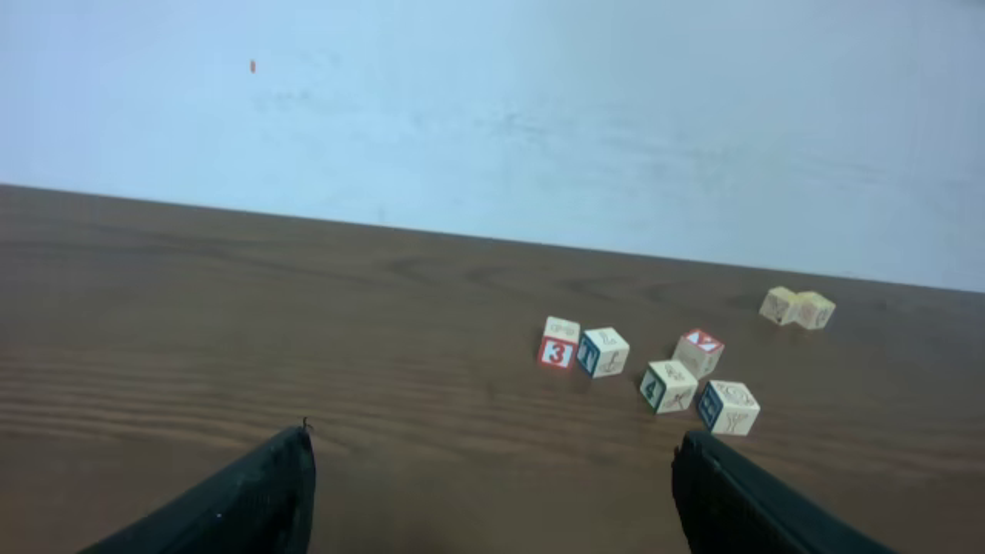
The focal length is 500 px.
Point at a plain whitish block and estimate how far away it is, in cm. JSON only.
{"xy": [668, 387], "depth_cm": 37.6}
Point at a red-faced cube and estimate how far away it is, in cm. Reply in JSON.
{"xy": [559, 343], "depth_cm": 40.9}
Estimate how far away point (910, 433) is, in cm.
41.4
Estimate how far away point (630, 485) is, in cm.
32.4
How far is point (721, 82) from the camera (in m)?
0.544
